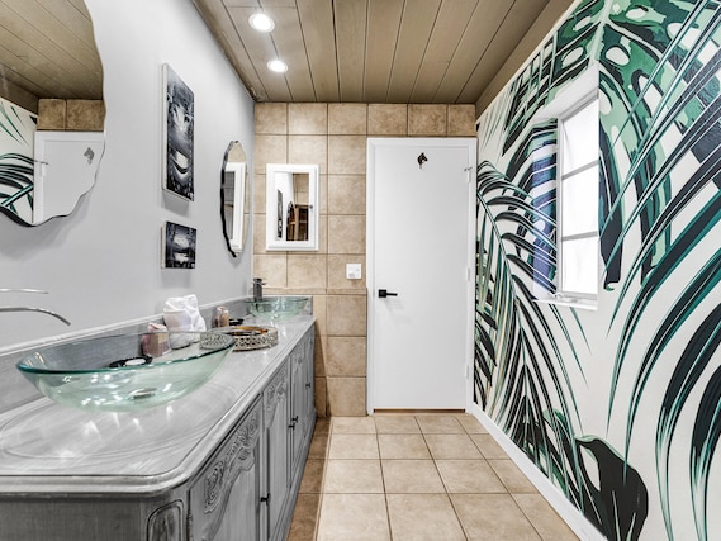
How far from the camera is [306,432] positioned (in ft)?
8.08

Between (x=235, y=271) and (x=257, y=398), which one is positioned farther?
(x=235, y=271)

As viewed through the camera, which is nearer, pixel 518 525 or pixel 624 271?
pixel 624 271

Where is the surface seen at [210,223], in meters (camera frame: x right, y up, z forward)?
(-0.84, 0.26, 2.29)

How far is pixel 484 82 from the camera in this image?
2882mm

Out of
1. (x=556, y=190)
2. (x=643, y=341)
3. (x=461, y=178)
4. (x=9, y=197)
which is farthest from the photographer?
(x=461, y=178)

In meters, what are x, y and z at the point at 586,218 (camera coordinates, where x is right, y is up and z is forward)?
(1.13, 0.26, 2.01)

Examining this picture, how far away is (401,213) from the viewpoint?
325 centimetres

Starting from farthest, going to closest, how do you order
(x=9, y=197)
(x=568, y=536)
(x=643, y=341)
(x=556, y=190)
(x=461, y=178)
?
(x=461, y=178) → (x=556, y=190) → (x=568, y=536) → (x=643, y=341) → (x=9, y=197)

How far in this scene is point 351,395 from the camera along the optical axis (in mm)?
3242

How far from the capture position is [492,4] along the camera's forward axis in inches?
79.6

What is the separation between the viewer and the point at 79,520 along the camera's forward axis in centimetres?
65

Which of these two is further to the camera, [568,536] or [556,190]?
[556,190]

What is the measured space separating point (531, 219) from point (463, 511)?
157 cm

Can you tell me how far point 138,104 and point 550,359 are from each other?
2.12 metres

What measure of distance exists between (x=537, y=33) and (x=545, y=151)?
61cm

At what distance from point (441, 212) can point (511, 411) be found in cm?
156

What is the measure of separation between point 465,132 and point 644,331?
2.33 meters

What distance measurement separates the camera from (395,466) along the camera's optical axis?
2390 millimetres

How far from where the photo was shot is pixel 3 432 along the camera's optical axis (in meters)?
0.83

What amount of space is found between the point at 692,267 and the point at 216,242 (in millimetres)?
2198

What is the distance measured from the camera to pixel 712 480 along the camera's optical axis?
1.09m

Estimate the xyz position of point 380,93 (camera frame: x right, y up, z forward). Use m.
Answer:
(0.15, 1.34, 3.06)
